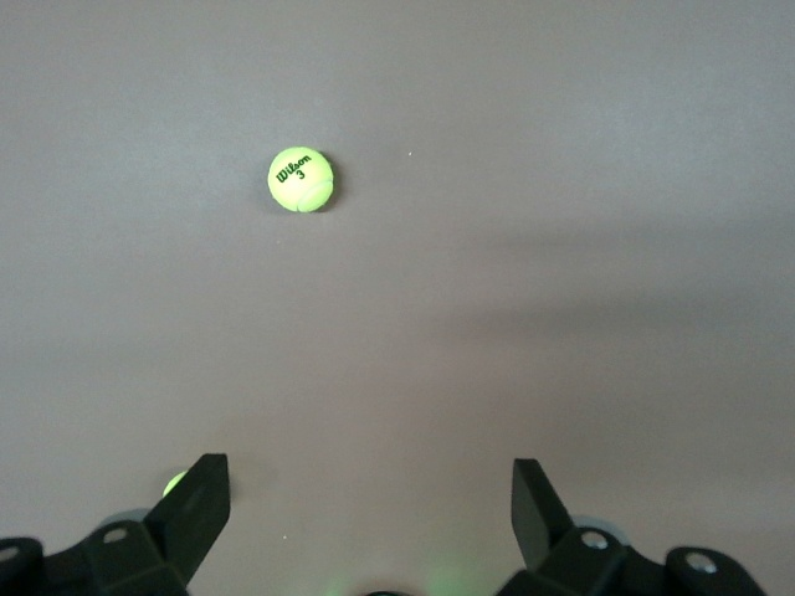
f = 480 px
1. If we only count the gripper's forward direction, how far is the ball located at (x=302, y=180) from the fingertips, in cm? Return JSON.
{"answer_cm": 34.6}
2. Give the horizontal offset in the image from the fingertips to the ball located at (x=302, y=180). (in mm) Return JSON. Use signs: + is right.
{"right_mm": -92}
